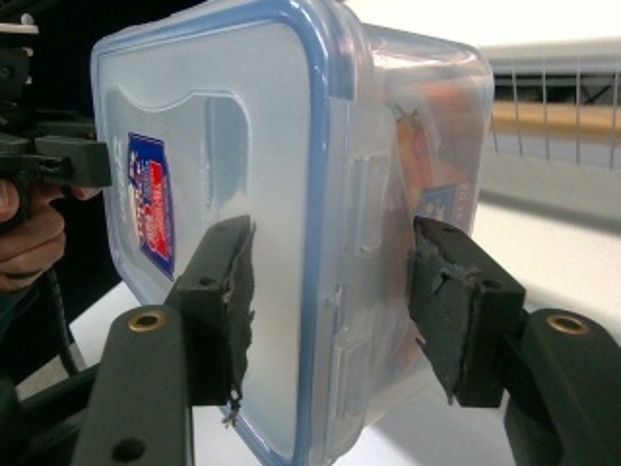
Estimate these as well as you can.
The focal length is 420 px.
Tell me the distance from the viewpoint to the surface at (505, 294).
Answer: 2.9 in.
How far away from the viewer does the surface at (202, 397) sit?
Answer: 2.9 in.
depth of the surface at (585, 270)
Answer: 12.3 in.
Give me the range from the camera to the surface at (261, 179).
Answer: 4.0 in.
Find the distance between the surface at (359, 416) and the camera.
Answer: 4.3 in.
